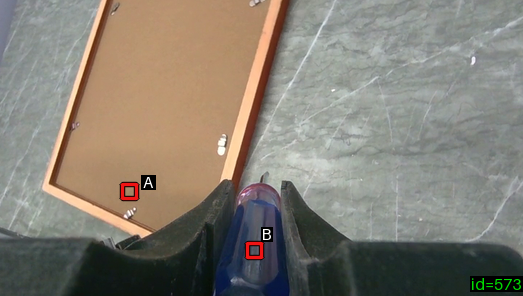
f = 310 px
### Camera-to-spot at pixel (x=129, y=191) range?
16.7 inches

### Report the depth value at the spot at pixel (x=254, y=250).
4.0 inches

